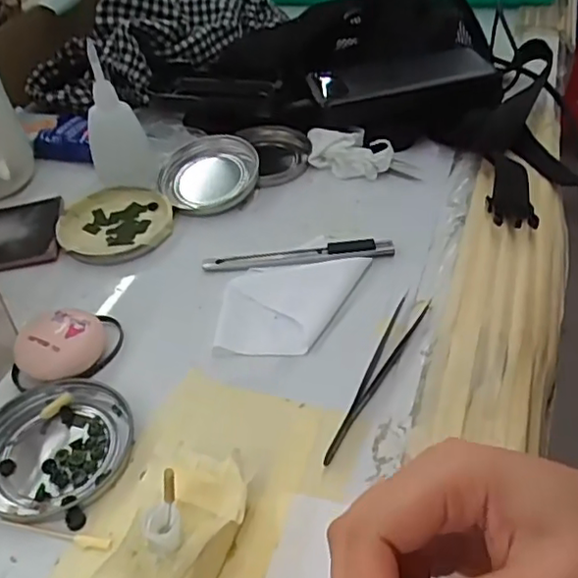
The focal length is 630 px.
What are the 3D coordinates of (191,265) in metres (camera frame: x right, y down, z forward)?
(-0.065, -0.016, 0.422)

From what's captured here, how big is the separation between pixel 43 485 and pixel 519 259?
0.998 feet

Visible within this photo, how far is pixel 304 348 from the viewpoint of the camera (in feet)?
1.19

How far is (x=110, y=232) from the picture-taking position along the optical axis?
462mm

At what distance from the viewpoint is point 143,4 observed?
0.56m

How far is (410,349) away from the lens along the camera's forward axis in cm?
35.9

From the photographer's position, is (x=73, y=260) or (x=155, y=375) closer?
(x=155, y=375)

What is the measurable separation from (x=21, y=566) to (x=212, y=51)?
470mm

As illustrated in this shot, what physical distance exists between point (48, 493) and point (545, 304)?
296mm

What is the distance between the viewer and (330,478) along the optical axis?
1.004 feet

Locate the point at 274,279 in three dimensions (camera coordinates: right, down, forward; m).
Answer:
(-0.009, -0.006, 0.408)

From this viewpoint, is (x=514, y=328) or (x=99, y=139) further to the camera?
(x=99, y=139)

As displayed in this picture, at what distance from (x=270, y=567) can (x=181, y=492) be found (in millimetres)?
51

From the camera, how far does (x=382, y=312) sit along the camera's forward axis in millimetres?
383

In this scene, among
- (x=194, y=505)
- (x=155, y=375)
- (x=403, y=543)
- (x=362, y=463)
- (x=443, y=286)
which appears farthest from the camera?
(x=443, y=286)

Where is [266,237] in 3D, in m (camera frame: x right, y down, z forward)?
(-0.016, -0.035, 0.437)

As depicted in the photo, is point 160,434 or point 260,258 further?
point 260,258

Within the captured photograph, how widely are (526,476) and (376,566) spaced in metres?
0.06

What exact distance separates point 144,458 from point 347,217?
0.726ft

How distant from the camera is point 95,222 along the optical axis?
18.65 inches

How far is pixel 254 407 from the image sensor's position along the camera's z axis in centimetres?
33.9

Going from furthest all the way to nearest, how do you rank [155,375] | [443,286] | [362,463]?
1. [443,286]
2. [155,375]
3. [362,463]

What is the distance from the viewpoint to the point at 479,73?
1.662ft
